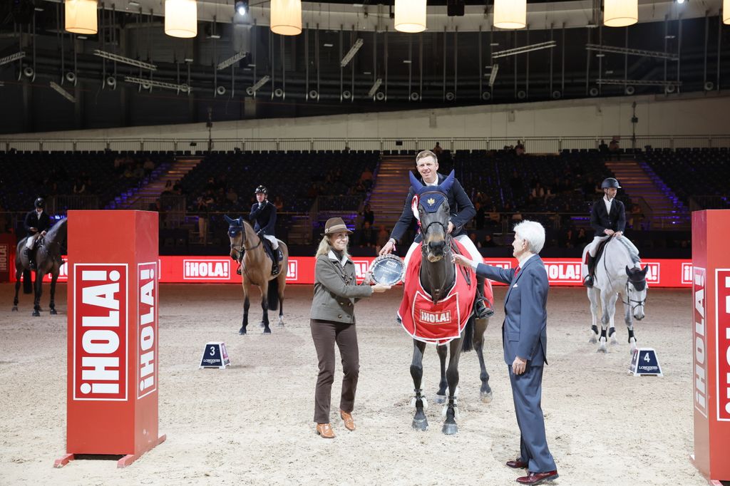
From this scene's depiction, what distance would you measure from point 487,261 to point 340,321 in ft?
50.3

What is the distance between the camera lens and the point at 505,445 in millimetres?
6250

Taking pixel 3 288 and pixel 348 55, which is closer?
pixel 3 288

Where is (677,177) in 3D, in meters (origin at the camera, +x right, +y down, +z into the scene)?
(12.26, -2.59, 27.77)

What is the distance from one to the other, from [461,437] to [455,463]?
754 millimetres

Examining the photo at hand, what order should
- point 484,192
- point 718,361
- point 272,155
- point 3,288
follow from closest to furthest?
1. point 718,361
2. point 3,288
3. point 484,192
4. point 272,155

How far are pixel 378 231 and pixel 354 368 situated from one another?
16150 mm

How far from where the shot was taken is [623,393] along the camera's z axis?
826cm

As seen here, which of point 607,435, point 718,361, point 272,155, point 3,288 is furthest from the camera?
point 272,155

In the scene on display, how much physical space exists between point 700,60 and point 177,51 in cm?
2393

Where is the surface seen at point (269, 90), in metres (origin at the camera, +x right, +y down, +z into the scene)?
(-4.36, -6.92, 32.19)

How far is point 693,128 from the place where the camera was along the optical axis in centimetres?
3281

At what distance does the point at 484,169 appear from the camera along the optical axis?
2886cm

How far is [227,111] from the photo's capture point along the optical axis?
34750mm

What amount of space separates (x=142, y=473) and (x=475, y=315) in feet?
12.0

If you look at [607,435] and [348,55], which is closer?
[607,435]

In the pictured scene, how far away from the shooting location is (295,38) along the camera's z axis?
3388cm

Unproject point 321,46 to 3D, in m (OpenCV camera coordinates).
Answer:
(-2.11, -9.44, 34.03)

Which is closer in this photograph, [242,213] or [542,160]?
[242,213]

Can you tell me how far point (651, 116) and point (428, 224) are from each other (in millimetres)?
30472

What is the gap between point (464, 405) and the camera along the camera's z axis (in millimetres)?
7754

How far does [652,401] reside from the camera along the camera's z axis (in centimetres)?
786

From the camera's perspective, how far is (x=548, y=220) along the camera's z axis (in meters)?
22.8
